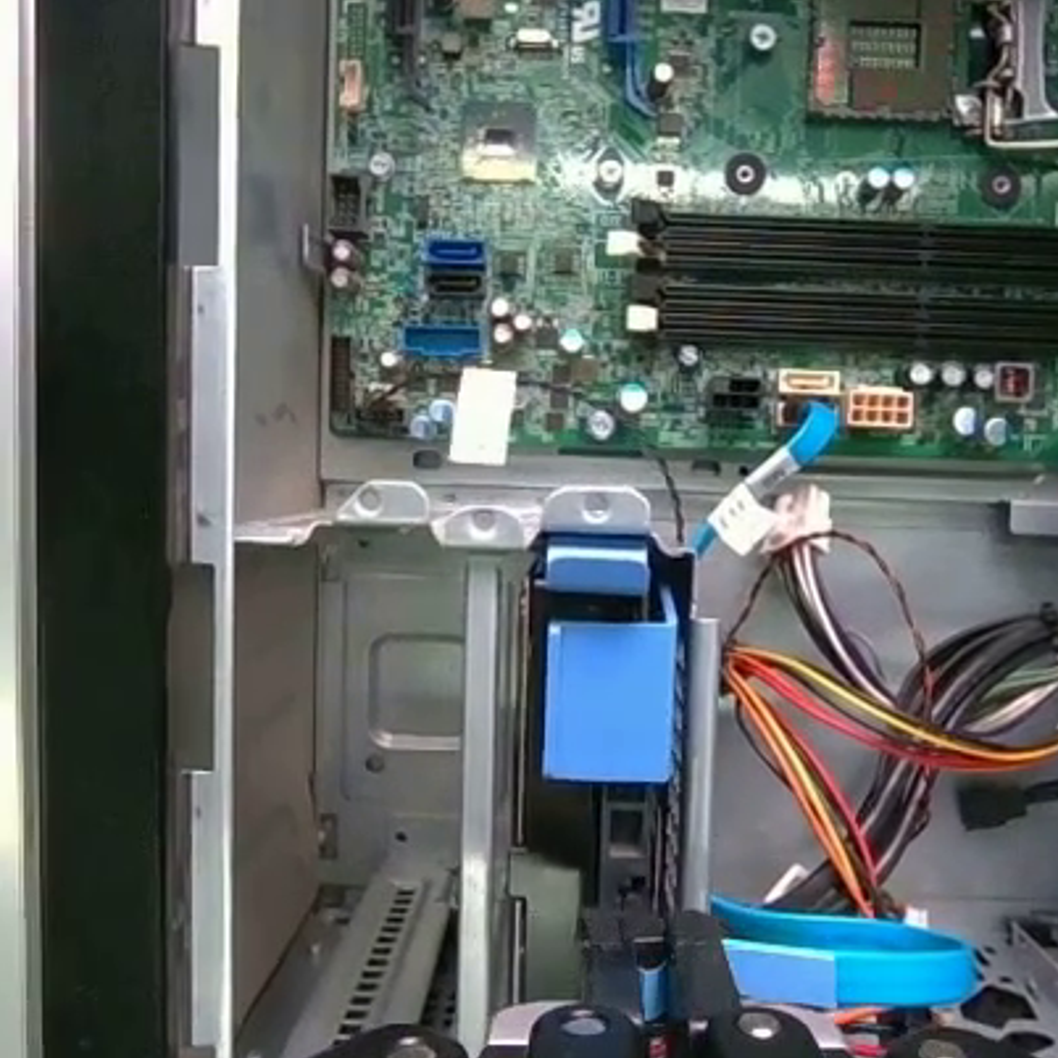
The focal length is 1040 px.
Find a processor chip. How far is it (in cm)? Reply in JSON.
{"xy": [882, 51], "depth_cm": 29.8}
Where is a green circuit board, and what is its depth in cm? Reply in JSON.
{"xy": [514, 132], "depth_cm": 29.9}
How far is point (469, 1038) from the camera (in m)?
0.18
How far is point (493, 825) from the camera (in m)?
0.17
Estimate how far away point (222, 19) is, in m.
0.15
